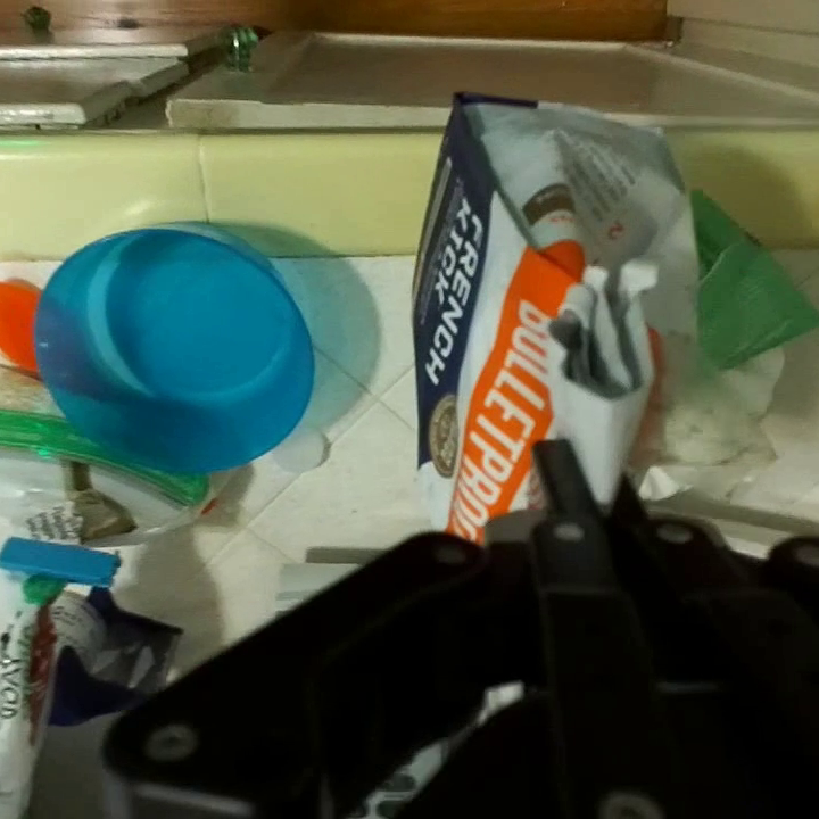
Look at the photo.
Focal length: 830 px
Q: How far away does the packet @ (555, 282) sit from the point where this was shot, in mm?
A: 159 millimetres
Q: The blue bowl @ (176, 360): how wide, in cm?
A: 11.8 centimetres
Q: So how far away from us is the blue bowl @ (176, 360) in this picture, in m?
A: 0.414 metres
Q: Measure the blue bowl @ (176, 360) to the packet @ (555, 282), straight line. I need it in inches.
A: 11.6 inches
